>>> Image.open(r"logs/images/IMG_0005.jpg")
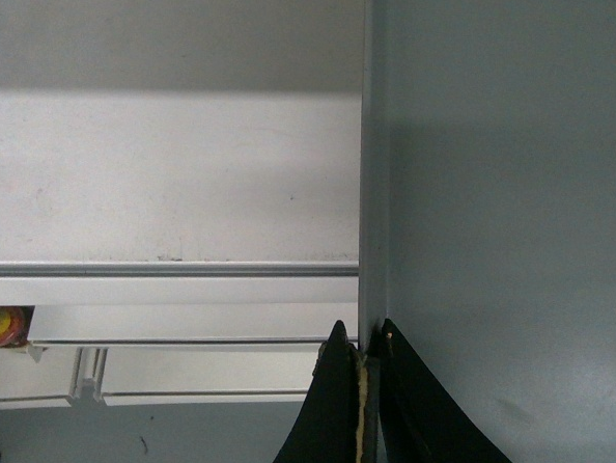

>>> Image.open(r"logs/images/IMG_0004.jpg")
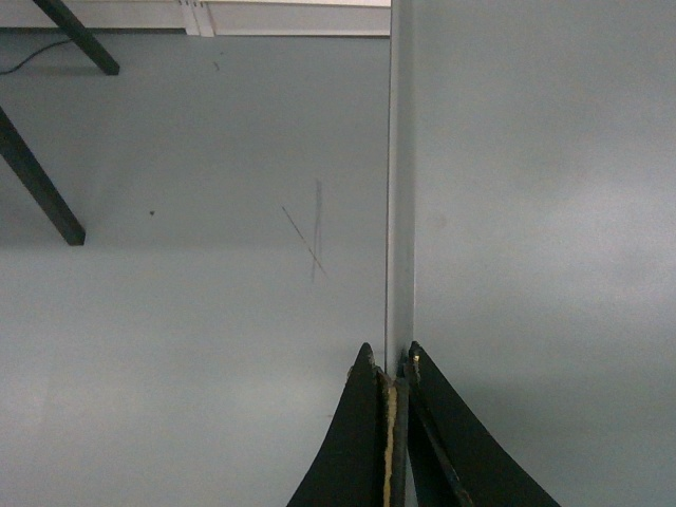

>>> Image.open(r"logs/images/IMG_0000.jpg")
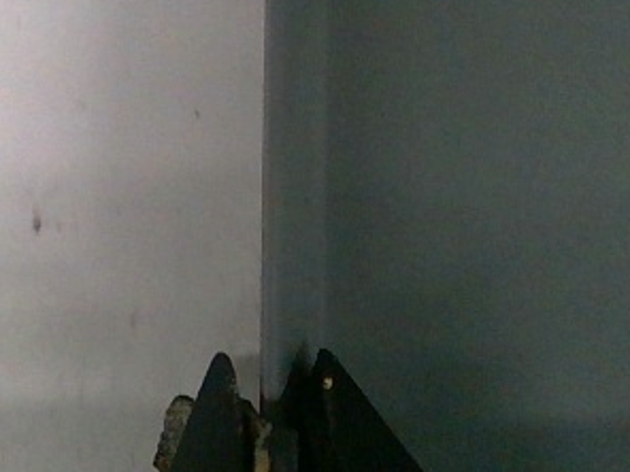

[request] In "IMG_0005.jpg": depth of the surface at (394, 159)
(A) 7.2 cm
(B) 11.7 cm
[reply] B
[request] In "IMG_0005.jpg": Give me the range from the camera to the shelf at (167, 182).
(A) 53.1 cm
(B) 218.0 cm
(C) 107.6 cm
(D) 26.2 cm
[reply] D
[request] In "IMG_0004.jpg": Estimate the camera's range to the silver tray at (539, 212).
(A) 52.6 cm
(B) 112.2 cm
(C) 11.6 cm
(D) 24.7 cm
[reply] C
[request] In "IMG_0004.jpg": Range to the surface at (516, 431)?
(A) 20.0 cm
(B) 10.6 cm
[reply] B
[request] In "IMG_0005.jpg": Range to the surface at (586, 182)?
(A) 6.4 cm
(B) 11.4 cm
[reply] B
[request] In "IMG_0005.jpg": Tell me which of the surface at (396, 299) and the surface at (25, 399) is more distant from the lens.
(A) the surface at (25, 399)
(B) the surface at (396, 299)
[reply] A
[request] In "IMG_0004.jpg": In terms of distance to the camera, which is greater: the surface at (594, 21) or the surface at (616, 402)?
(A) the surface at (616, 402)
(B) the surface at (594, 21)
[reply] B
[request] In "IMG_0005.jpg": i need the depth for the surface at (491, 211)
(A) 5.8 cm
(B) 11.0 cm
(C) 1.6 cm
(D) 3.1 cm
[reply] B
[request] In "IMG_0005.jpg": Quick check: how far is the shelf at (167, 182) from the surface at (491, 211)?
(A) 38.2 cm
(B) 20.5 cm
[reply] B
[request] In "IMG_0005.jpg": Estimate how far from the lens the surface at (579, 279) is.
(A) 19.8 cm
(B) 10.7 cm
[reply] B
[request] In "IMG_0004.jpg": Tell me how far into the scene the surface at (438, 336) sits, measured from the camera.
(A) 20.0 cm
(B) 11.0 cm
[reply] B
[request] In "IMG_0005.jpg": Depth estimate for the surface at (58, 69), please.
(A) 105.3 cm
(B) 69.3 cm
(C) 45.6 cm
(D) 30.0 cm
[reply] D
